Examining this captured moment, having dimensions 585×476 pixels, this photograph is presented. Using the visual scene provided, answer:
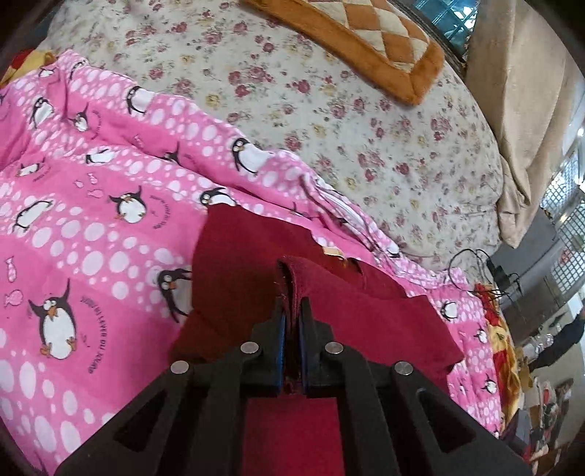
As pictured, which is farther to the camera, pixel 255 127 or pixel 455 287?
pixel 455 287

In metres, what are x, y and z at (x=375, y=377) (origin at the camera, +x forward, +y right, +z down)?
(0.065, 0.029, 0.046)

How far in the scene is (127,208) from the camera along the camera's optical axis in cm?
17.7

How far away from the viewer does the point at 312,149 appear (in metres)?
0.329

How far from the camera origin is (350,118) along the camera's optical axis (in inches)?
13.66

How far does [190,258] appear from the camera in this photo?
18.9 cm

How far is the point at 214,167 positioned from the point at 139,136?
126mm

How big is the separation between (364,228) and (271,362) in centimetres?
32.3

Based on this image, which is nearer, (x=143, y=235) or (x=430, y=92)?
(x=143, y=235)

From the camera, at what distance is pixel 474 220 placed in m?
0.523

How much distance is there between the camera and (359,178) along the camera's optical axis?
1.207 feet

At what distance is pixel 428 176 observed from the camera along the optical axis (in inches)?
16.72

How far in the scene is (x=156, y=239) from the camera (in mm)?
177

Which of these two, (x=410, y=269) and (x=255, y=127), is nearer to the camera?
(x=255, y=127)

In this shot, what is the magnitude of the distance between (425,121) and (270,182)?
0.366 metres

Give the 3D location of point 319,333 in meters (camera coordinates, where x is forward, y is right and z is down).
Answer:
(0.090, 0.011, 0.037)

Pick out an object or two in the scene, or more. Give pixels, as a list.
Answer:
- red garment [238,264]
- pink penguin-print quilt [91,182]

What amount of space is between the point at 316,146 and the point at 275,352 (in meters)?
0.326
